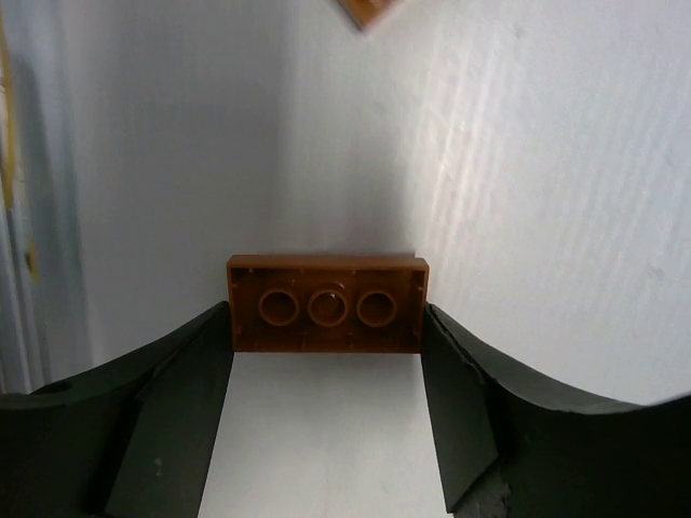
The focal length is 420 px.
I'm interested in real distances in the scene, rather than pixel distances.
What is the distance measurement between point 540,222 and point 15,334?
0.632 ft

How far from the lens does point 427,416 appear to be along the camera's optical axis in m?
0.17

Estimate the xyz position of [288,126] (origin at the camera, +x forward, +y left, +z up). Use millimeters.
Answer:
(130, 18, 43)

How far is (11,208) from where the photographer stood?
14.1 centimetres

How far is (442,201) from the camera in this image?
140 mm

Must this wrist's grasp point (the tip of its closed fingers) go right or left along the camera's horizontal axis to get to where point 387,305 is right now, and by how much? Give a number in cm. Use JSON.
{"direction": "right", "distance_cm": 2.0}

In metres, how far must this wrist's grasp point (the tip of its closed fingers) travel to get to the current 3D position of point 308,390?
0.04

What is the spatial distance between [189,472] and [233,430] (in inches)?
2.66

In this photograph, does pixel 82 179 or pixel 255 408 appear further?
pixel 255 408

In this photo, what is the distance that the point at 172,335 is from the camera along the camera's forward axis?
0.358 ft

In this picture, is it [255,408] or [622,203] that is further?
[255,408]

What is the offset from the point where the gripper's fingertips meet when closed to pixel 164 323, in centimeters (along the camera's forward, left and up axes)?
(0.2, 5.9, -0.4)

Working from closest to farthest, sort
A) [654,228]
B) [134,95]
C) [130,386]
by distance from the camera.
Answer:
[130,386]
[134,95]
[654,228]

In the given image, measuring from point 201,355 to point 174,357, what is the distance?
1.6 centimetres

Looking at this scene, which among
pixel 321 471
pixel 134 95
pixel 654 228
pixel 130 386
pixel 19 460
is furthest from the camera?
pixel 321 471

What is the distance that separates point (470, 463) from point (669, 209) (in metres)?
0.12

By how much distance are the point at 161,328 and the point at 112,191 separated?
1.98 inches

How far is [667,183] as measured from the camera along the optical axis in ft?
0.46

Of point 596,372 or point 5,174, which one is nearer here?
point 5,174

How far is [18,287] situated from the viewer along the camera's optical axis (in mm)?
150

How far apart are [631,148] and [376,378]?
11.8 cm

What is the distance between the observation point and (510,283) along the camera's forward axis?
15.1 centimetres

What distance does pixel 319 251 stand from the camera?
14.4 centimetres

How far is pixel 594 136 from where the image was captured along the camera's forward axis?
134 millimetres

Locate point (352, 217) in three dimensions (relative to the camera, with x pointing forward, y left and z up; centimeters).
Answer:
(14.0, -0.2, 1.6)

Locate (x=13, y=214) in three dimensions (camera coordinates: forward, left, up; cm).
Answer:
(14.2, 11.3, 1.7)

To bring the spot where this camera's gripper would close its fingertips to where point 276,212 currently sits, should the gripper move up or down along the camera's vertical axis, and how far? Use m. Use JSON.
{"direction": "up", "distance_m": 0.034}
